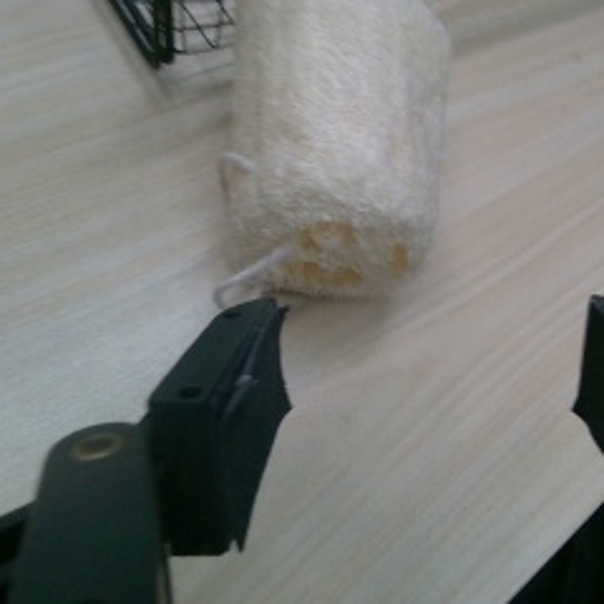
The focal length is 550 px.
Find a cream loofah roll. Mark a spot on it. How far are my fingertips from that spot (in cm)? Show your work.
Where the fingertips would meet: at (426, 338), depth ≈ 11.4 cm
Cream loofah roll: at (330, 169), depth ≈ 13.2 cm
Ahead = object depth - fingertip depth = 13.2 - 11.4 = 1.8 cm
Right of the fingertips ≈ -2.2 cm
Down from the fingertips ≈ -3.9 cm
Total distance = sqrt(ahead^2 + right^2 + down^2) = sqrt(1.8^2 + (-2.2)^2 + (-3.9)^2) = 4.8 cm
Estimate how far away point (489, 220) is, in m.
0.211
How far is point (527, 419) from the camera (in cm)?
18.6
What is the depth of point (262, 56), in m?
0.143
